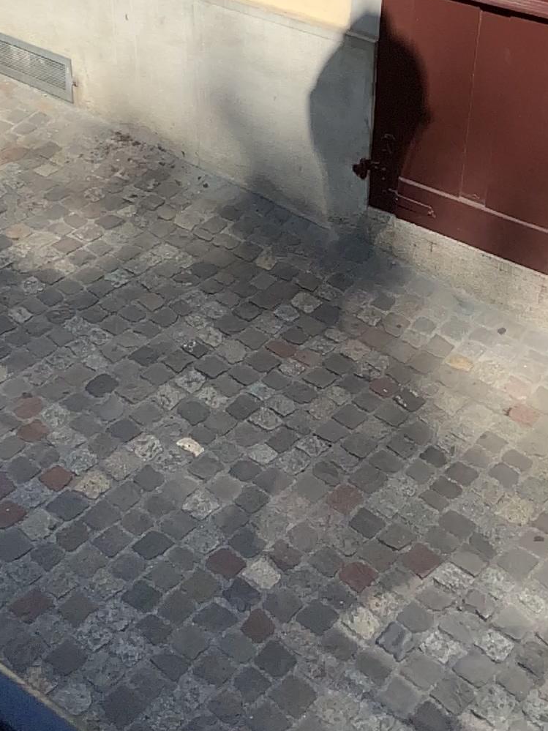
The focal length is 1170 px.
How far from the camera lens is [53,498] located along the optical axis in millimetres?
3640

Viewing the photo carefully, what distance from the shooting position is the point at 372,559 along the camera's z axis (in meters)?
3.53

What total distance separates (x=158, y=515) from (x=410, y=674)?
892 mm

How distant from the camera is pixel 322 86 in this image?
173 inches

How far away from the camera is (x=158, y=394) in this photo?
13.2ft

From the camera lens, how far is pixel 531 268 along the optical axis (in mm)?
4220

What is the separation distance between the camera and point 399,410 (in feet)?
13.2

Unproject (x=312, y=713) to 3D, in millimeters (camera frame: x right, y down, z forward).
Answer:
(96, 889, 3127)

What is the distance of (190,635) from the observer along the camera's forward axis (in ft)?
10.8

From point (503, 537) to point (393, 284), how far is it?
1.26 metres

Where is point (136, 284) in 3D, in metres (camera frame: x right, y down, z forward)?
(-0.53, -0.31, 4.47)

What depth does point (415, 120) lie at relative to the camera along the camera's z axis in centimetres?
422

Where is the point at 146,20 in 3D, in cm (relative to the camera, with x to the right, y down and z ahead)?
(-54, -146, 483)

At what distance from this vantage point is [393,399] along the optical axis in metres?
4.07
